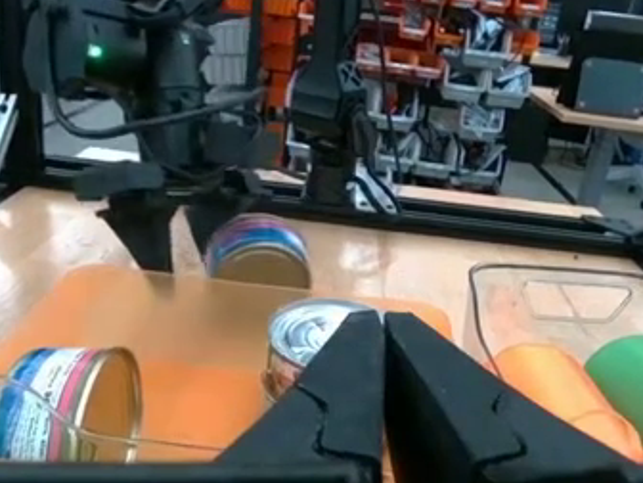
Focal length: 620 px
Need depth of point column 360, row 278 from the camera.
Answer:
61.6 centimetres
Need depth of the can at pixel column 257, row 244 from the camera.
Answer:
47.6 centimetres
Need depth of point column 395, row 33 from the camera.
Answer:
211.3 centimetres
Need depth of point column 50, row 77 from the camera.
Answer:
41.4 centimetres
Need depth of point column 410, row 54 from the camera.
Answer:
214.4 centimetres
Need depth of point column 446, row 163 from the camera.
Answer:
255.8 centimetres
